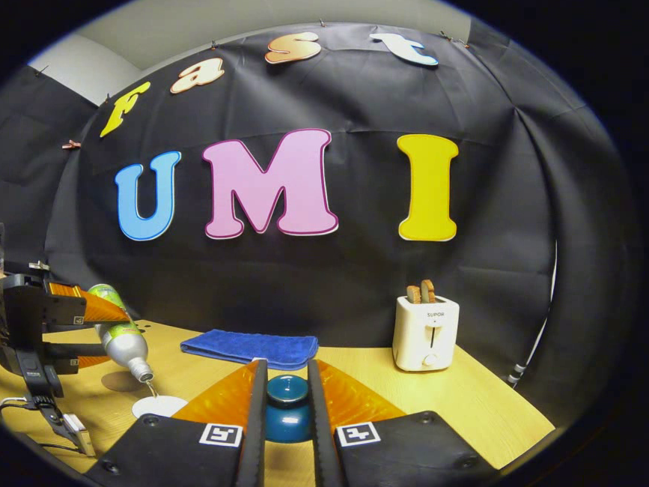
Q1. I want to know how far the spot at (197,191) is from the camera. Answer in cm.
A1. 70.9 cm

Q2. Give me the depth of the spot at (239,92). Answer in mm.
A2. 718 mm

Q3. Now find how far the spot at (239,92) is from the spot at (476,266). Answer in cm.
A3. 102.6 cm

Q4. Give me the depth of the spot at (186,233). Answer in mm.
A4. 713 mm

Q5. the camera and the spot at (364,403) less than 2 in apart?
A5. no

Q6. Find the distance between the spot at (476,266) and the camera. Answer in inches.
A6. 21.6 in

